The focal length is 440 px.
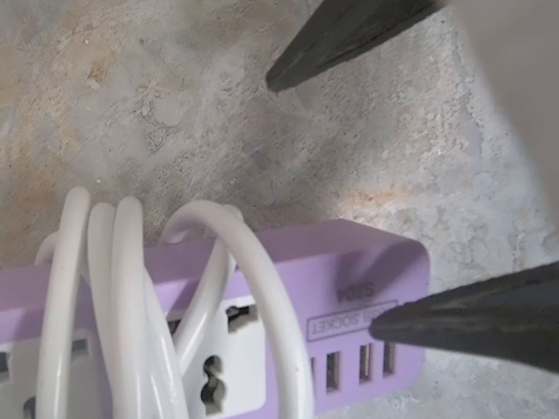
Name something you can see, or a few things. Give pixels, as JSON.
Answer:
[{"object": "white cord", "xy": [60, 333]}]

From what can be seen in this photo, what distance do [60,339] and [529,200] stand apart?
0.684 feet

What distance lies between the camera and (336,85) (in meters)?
0.197

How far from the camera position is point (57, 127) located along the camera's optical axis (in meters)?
0.149

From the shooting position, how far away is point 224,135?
17.6cm

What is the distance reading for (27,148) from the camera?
14.3 centimetres

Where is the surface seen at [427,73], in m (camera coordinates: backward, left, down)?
(-0.215, -0.058, -0.054)

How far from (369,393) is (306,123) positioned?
97 millimetres

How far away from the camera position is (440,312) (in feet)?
0.395

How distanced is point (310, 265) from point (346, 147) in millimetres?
83

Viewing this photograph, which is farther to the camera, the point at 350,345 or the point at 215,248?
the point at 350,345

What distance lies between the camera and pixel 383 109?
0.205 m

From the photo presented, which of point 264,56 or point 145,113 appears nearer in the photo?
point 145,113

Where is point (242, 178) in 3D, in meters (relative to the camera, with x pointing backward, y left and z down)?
(-0.177, 0.016, -0.011)

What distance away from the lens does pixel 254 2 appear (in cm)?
18.5

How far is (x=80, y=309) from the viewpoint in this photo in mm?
90

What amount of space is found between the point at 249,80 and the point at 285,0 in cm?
3.6

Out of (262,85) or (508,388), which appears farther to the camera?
(508,388)
